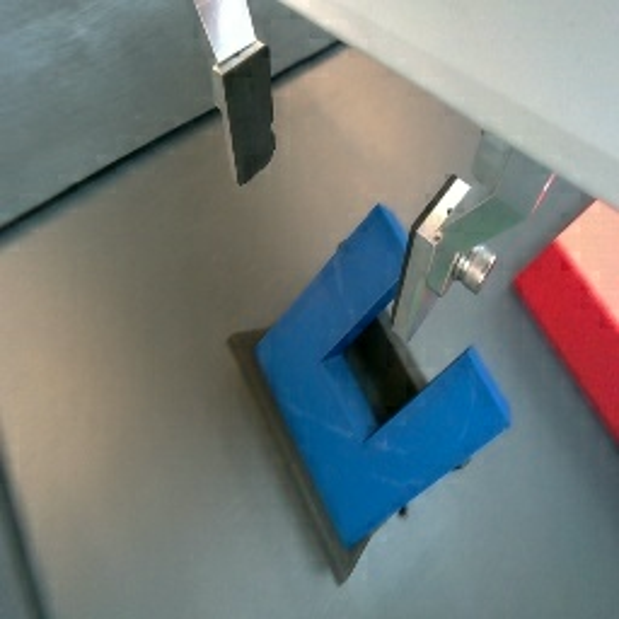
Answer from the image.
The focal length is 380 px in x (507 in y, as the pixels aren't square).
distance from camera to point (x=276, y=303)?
27.4 cm
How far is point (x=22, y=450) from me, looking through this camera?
23.3 cm
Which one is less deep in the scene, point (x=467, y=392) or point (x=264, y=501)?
point (x=467, y=392)
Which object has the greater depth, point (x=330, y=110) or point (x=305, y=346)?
point (x=330, y=110)
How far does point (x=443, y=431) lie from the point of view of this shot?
17.9 cm
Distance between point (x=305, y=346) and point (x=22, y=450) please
18.5 cm
